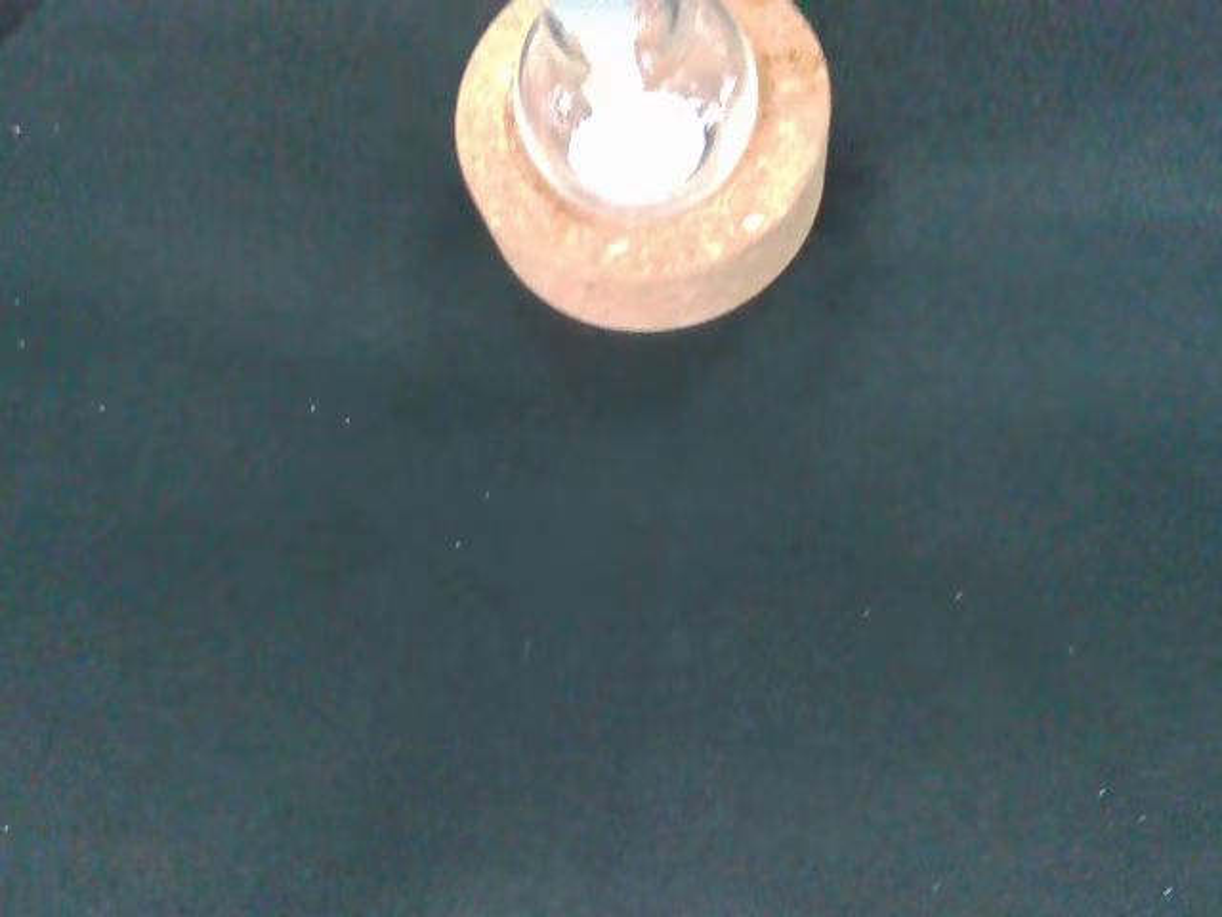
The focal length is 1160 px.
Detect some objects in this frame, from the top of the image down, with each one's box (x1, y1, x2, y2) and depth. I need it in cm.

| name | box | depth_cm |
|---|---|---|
| round cork stand | [456, 0, 831, 332] | 23.5 |
| clear glass flask | [514, 0, 758, 220] | 22.7 |

